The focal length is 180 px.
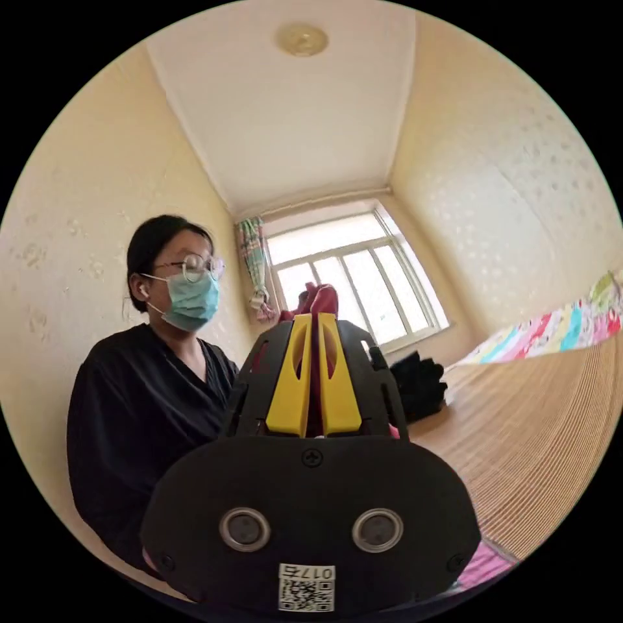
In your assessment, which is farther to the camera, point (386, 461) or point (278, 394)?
point (278, 394)

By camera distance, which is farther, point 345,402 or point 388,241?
point 388,241

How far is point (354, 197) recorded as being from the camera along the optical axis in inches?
92.09

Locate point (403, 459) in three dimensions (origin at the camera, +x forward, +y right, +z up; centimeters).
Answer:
(4.1, 2.8, -4.3)

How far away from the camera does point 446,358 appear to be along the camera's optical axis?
64.95 inches

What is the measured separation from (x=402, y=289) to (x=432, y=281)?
0.407 meters

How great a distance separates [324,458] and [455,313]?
243.0 cm

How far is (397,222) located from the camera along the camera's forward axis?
7.072 feet

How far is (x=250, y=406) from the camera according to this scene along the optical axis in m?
0.064

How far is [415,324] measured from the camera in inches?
80.35

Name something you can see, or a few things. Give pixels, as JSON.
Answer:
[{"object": "dark garment", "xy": [418, 383]}, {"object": "window", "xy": [350, 279]}, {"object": "red long sleeve", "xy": [319, 300]}]

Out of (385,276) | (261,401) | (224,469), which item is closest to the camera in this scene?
(224,469)

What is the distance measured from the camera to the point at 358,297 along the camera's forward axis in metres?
2.188

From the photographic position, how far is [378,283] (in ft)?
7.279

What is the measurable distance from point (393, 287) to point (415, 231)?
2.866ft

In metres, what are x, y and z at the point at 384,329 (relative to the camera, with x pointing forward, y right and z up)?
(2.064, 0.863, -0.144)

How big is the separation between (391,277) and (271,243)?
5.693ft

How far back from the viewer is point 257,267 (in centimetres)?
212.1
